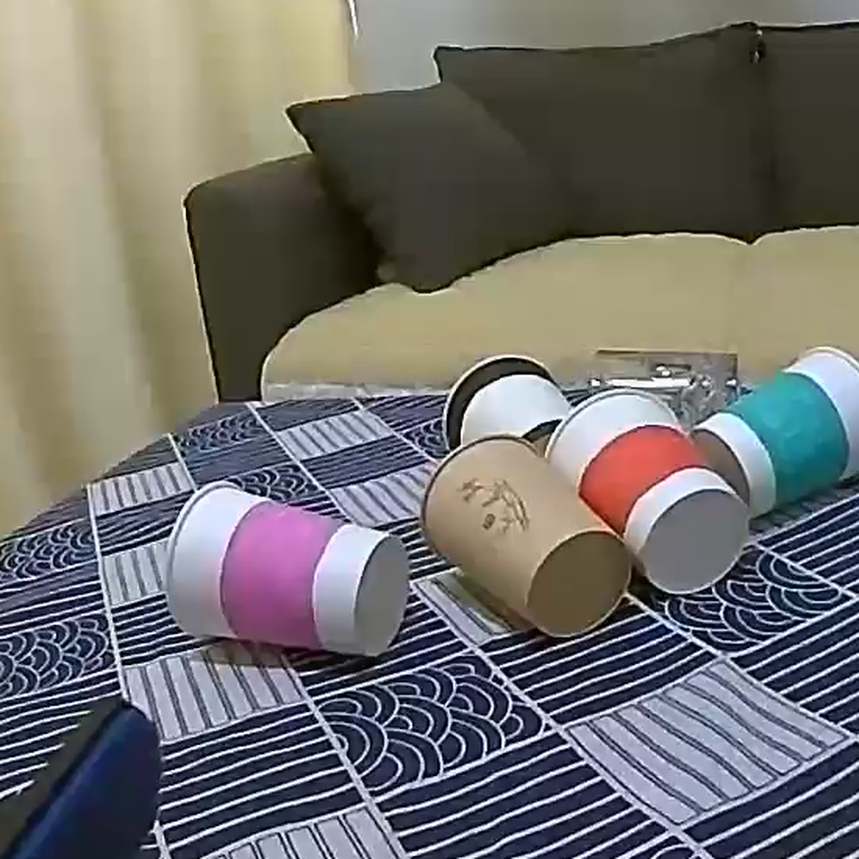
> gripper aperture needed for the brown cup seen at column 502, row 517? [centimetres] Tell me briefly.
That'd be about 5.9 centimetres.
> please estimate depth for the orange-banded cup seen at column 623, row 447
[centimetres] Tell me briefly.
Around 44.2 centimetres.
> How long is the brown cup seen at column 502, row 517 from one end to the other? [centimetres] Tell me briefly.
Looks like 10.3 centimetres.
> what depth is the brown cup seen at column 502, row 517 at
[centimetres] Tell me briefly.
That's 40.8 centimetres.
